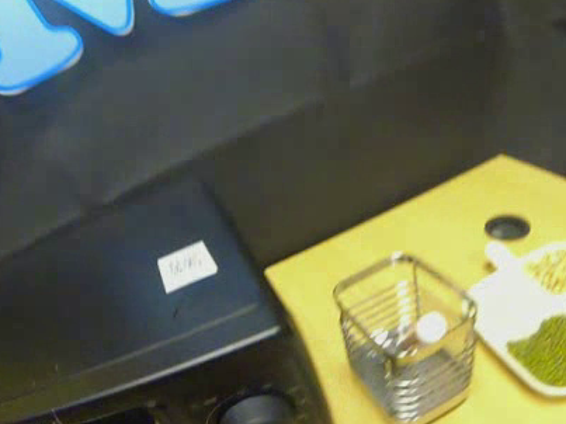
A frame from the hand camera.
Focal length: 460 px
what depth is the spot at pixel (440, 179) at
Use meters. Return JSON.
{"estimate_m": 0.603}

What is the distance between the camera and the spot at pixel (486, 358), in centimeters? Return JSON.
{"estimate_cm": 33.4}

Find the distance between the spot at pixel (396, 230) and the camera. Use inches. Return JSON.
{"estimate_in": 21.6}

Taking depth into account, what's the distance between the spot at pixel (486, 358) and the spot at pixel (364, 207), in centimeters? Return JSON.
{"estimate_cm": 28.0}

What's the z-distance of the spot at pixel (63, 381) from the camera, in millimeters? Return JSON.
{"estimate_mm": 175}

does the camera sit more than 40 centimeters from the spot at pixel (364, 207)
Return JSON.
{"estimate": true}

